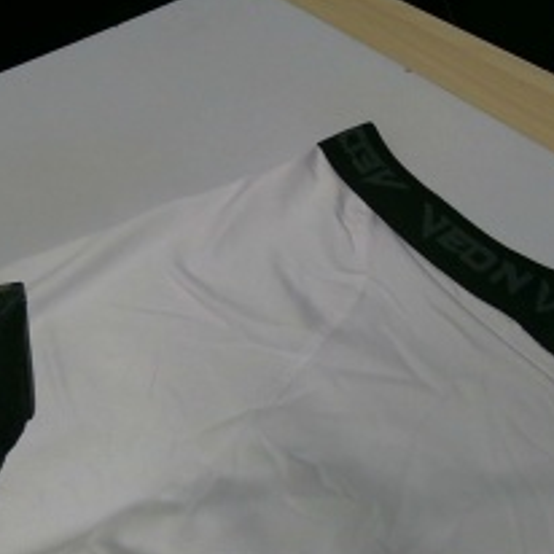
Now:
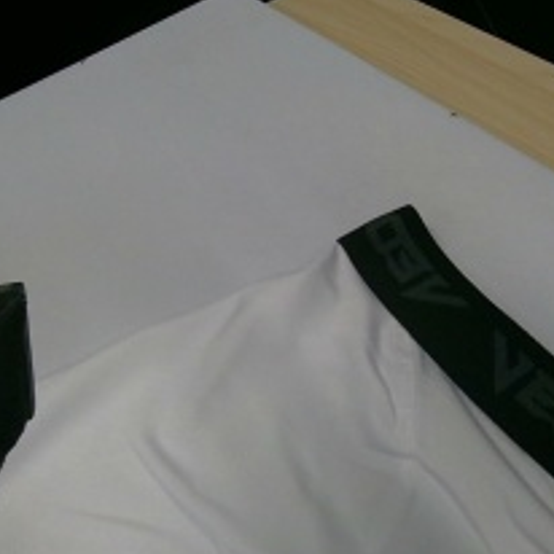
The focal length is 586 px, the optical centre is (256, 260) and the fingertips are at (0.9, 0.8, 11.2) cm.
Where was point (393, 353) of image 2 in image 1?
[354, 213]
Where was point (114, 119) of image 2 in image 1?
[140, 69]
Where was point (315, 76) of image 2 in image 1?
[304, 41]
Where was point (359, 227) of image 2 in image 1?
[333, 136]
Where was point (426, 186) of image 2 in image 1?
[384, 115]
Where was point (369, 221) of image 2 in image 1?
[340, 132]
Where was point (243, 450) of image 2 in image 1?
[247, 271]
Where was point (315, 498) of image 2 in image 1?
[297, 297]
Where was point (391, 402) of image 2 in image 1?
[351, 242]
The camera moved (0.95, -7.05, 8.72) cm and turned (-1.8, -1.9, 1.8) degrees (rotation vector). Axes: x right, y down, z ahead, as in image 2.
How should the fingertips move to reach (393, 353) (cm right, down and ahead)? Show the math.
Match in image 1: (354, 213)
Lens distortion: small
With the camera's turn undone = (354, 213) rotated by (1.8, 1.9, -1.8) degrees = (373, 191)
Disparity in y = 191 − 353 = -162 px
Pixels from centre = 191 − 260 = -69 px
Depth = (focal length × move down − pixels from centre × move ahead) / disparity = (586 × (-7.05) − (-69) × 8.72) / (-162) = (-4131.3 − (-601.68)) / (-162) = -3529.62 / (-162) = 21.8 cm
Right of the camera = (x − centre x) × depth / focal length = (393 − 256) × 21.8 / 586 = 5.1 cm
Down from the camera = (y − centre y) × depth / focal length = (353 − 260) × 21.8 / 586 = 3.5 cm
Offset = (right, down, depth) − fingertips = (5.1, 3.5, 21.8) − (0.9, 0.8, 11.2) = (4.2, 2.7, 10.6) cm
Between the fingers? no
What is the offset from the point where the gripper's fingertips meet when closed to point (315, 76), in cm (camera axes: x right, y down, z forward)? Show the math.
Match in image 1: (304, 41)
Lens distortion: small
With the camera's turn undone = (304, 41) rotated by (1.8, 1.9, -1.8) degrees = (317, 17)
Disparity in y = 17 − 76 = -59 px
Pixels from centre = 17 − 260 = -243 px
Depth = (focal length × move down − pixels from centre × move ahead) / disparity = (586 × (-7.05) − (-243) × 8.72) / (-59) = (-4131.3 − (-2118.96)) / (-59) = -2012.34 / (-59) = 34.1 cm
Right of the camera = (x − centre x) × depth / focal length = (315 − 256) × 34.1 / 586 = 3.4 cm
Down from the camera = (y − centre y) × depth / focal length = (76 − 260) × 34.1 / 586 = -10.7 cm
Offset = (right, down, depth) − fingertips = (3.4, -10.7, 34.1) − (0.9, 0.8, 11.2) = (2.5, -11.5, 22.9) cm
Between the fingers? no
